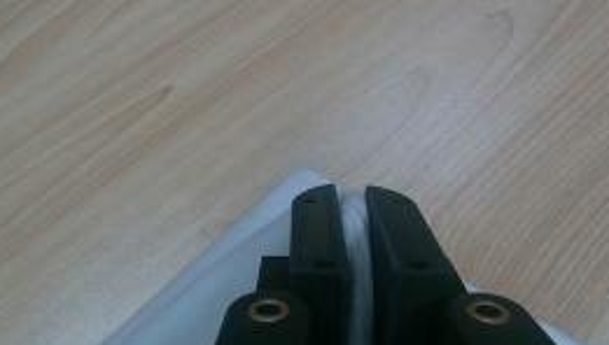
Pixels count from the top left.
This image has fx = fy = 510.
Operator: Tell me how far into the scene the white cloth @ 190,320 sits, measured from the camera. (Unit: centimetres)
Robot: Looks like 14.6 cm.
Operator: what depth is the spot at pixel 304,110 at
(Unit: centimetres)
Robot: Looks like 18.2 cm.
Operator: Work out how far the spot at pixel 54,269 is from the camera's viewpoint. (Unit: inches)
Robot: 6.4 in or so.
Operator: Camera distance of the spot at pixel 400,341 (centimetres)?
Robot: Somewhere near 7.4 cm.
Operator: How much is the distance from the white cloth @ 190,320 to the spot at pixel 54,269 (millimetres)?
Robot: Roughly 52 mm in a straight line.
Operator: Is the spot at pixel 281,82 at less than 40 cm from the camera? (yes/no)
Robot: Yes.
